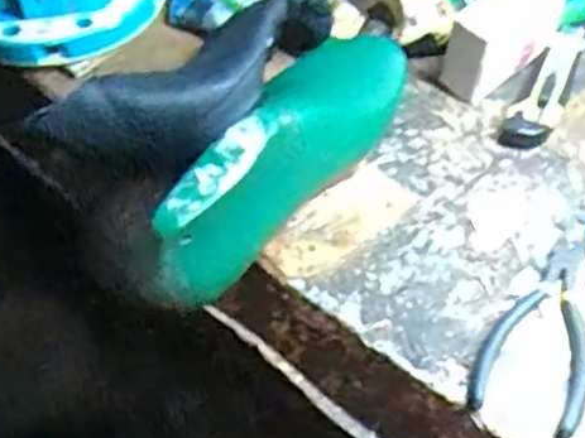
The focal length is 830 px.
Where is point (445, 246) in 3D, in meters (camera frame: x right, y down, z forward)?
(0.104, 0.019, 0.557)

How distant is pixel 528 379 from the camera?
0.48 meters

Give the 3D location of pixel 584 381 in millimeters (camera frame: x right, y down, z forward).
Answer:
(172, 96, 475)

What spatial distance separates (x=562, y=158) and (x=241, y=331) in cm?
27.0

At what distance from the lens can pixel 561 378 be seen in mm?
480

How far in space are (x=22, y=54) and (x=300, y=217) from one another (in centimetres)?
27.4

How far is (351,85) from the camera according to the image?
0.59 meters

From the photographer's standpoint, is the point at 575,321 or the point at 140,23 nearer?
the point at 575,321

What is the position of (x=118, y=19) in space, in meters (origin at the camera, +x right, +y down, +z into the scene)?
(-0.139, -0.160, 0.693)

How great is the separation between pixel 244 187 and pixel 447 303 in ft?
0.49

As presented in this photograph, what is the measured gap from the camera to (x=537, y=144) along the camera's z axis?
0.62 metres

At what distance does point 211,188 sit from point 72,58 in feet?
0.85

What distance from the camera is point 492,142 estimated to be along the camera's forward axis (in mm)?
628

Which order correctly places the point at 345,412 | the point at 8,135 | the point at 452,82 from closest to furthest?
the point at 345,412, the point at 452,82, the point at 8,135

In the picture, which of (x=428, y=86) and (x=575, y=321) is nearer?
(x=575, y=321)

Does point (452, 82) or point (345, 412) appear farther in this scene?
point (452, 82)

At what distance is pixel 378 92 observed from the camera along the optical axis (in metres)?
0.59

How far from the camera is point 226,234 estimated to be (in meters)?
0.50

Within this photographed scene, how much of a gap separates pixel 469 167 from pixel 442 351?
0.17 m

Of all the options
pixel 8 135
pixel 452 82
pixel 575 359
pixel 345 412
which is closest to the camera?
pixel 575 359

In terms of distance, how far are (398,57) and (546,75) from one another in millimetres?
126

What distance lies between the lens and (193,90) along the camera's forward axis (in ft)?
1.80

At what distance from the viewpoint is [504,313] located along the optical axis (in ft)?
1.69
